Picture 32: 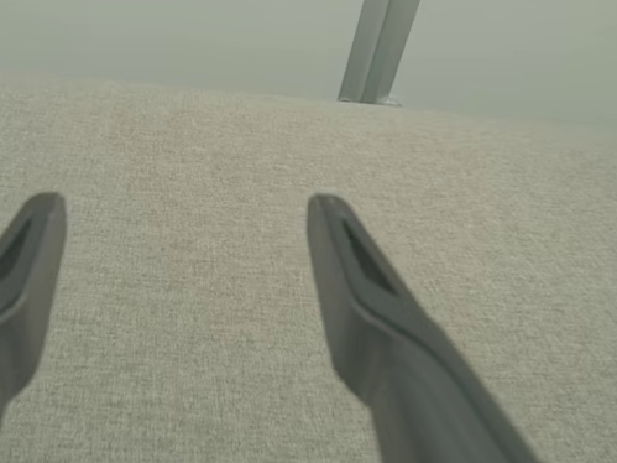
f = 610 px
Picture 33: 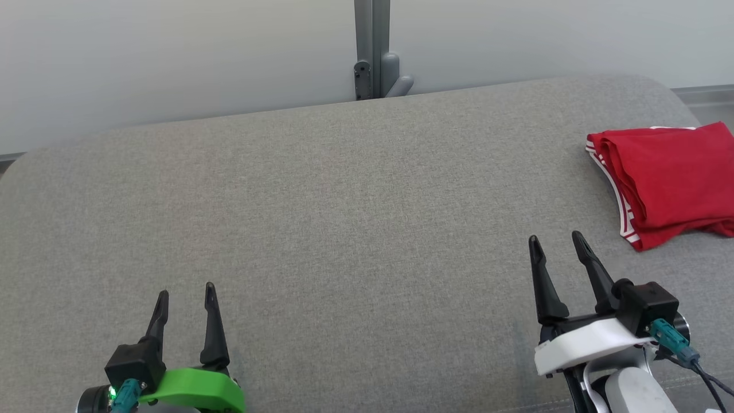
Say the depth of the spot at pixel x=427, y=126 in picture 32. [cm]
45.1 centimetres
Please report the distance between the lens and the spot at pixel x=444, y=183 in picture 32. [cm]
37.6 centimetres
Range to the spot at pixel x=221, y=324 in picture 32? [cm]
24.5 centimetres
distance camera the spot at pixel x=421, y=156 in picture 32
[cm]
40.1 centimetres
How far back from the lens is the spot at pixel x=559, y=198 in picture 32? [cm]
39.1 centimetres
